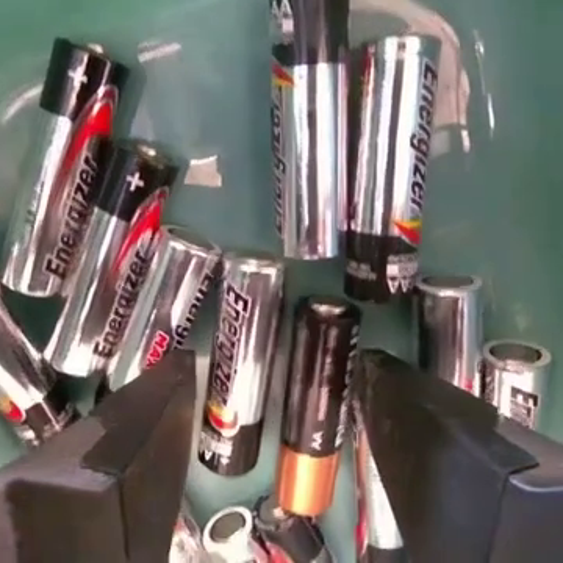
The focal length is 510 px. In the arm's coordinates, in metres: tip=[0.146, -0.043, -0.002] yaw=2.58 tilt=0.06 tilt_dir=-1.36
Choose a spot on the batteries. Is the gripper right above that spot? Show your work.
Batteries: at (251, 297)
Where the gripper would land: (284, 373)
Offset right in the picture ≈ -0.007 m
Offset up in the picture ≈ 0.019 m
Picture right, in the arm's axes = (cos(yaw), sin(yaw)) = (cos(2.58), sin(2.58)) = (-0.846, 0.533)
Picture up, in the arm's axes = (-sin(yaw), cos(yaw)) = (-0.533, -0.846)
Move = offset right * picture right + offset up * picture up = -0.007 * (-0.846, 0.533) + 0.019 * (-0.533, -0.846) = (-0.004, -0.020) m
New position = tip + move = (0.146, -0.043) + (-0.004, -0.020) = (0.142, -0.063) m
Length of the move = sqrt((-0.004)^2 + (-0.020)^2) = 0.02040 m
Lined up (within 0.02 m)? 0.02040 >= 0.02, so no
